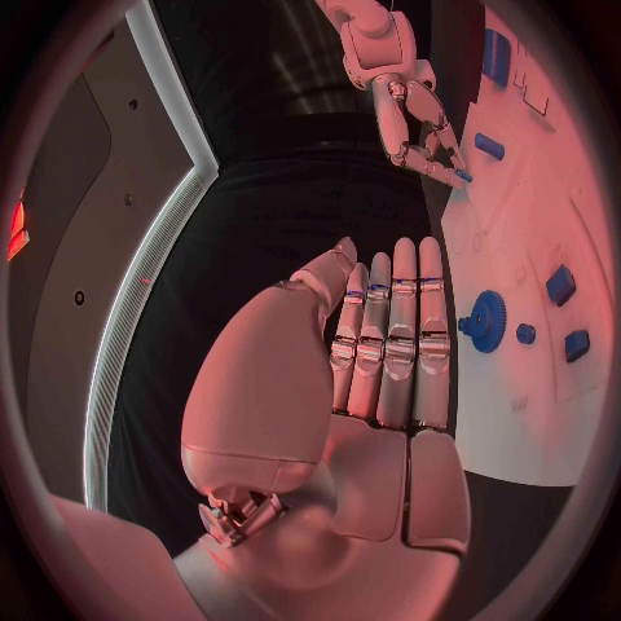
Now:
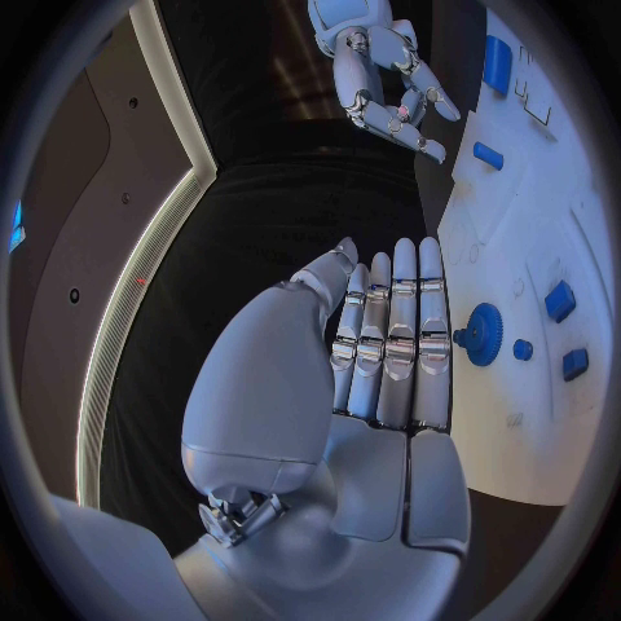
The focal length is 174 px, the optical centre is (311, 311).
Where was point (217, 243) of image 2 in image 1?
[221, 240]
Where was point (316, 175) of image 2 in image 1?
[318, 169]
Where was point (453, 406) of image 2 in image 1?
[458, 395]
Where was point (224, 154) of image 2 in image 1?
[225, 152]
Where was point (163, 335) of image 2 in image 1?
[168, 333]
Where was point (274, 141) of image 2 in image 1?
[275, 137]
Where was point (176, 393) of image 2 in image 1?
[182, 390]
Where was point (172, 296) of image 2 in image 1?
[177, 294]
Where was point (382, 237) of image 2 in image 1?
[386, 229]
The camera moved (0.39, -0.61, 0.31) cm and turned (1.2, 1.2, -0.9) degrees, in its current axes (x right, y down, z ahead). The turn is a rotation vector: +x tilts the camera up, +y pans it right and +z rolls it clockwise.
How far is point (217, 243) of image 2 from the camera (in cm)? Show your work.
Same point in image 1: (221, 240)
Lens distortion: too large to triangulate
Depth by eye ≈ 91.6 cm
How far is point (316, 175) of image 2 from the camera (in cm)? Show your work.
Same point in image 1: (318, 169)
Lens distortion: too large to triangulate
Depth by eye ≈ 100.8 cm
